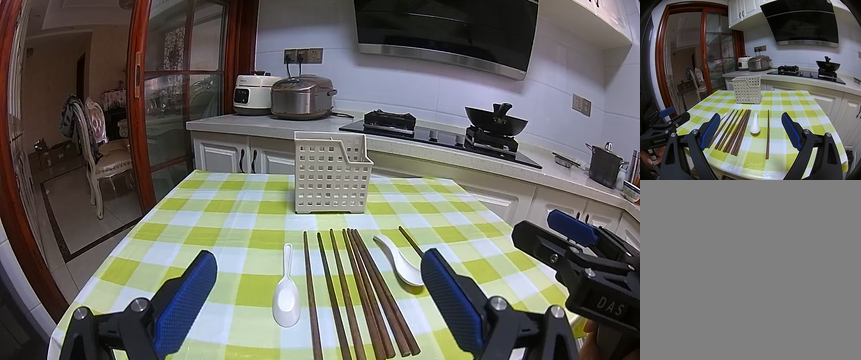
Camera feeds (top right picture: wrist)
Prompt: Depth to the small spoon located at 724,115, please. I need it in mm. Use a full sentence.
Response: The distance between the lens and the small spoon located at 724,115 is 397 millimeters.

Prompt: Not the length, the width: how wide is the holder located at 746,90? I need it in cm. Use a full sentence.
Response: The real-world width of the holder located at 746,90 is close to 14.9 centimeters.

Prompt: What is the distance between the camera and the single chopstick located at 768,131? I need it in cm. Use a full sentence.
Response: The z-distance from the camera to the single chopstick located at 768,131 is 27.8 centimeters.

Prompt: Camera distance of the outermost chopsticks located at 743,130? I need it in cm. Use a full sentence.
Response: Looking through the camera, the outermost chopsticks located at 743,130 is about 29.5 centimeters away.

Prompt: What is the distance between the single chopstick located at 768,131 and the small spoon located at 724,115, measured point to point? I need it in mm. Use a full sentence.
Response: Between the single chopstick located at 768,131 and the small spoon located at 724,115, the distance is 227 millimeters.

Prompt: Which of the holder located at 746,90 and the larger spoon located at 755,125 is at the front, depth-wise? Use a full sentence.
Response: In the comparison between the holder located at 746,90 and the larger spoon located at 755,125, the closer to the camera is the larger spoon.

